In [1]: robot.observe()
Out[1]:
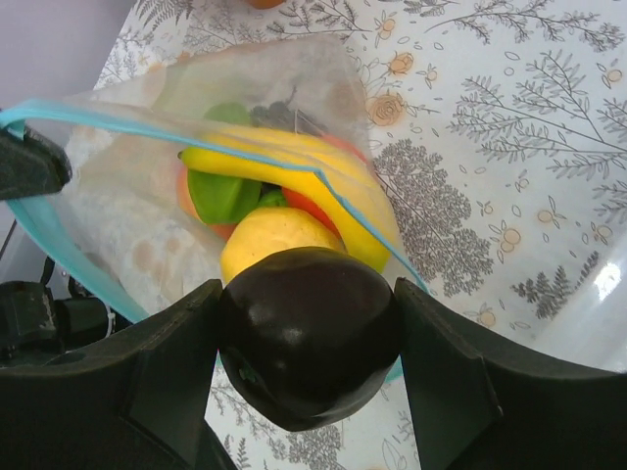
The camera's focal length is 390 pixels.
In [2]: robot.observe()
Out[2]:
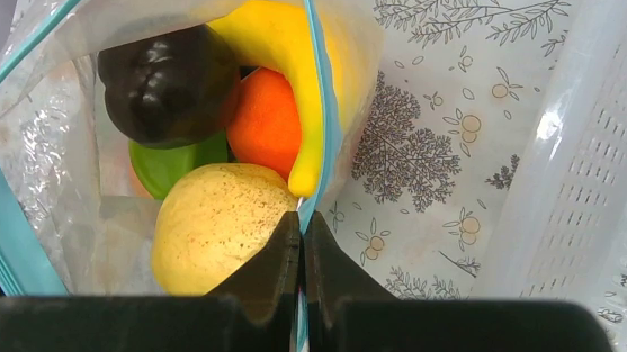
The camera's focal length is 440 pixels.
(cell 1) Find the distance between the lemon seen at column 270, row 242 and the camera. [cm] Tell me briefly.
22.1cm, roughly.

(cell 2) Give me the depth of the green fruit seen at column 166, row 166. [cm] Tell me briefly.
Estimated at 22.3cm.

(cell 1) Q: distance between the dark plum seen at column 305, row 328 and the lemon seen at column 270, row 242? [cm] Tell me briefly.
They're about 11.6cm apart.

